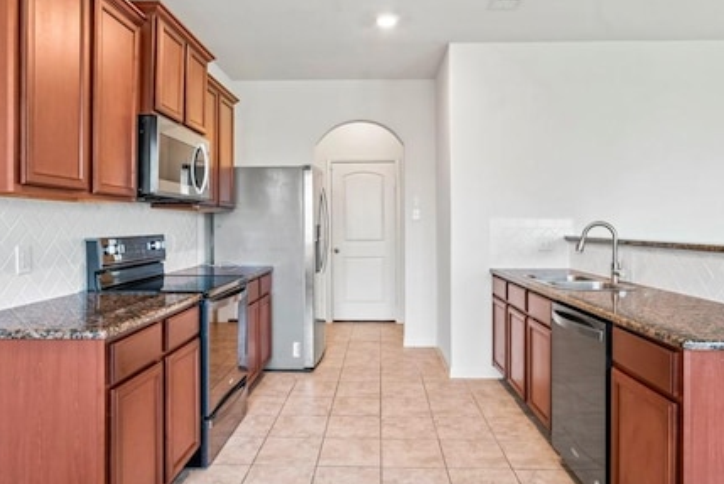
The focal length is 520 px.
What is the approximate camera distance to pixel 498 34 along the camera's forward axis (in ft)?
12.4

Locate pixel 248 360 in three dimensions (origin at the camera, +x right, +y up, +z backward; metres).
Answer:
(-0.73, -0.76, -3.44)

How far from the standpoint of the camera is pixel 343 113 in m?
4.95

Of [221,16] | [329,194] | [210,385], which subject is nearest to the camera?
[210,385]

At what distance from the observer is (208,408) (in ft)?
8.53

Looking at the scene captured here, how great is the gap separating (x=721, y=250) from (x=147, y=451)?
94.6 inches

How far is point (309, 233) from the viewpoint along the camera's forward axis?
422 cm

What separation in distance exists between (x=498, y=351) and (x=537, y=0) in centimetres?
235

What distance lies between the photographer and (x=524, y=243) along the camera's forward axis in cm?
400

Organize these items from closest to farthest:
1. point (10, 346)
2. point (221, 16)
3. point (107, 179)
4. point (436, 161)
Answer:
point (10, 346)
point (107, 179)
point (221, 16)
point (436, 161)

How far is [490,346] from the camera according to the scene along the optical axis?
13.2 ft

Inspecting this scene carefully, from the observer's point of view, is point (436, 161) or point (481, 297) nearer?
point (481, 297)

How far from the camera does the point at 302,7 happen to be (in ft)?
10.8

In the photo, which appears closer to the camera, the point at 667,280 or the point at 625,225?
the point at 667,280

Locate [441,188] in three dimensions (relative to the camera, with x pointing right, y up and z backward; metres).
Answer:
(0.69, 0.47, -4.53)

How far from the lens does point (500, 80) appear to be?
398 centimetres

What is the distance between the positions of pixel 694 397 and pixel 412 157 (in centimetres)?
366

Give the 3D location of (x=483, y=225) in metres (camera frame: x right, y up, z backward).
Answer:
(0.93, 0.13, -4.00)

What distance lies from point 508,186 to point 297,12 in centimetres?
198

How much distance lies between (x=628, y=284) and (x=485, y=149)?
154cm

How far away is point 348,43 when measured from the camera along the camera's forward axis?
12.9ft

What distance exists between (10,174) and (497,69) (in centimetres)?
335

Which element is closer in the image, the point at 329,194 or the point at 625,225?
the point at 625,225
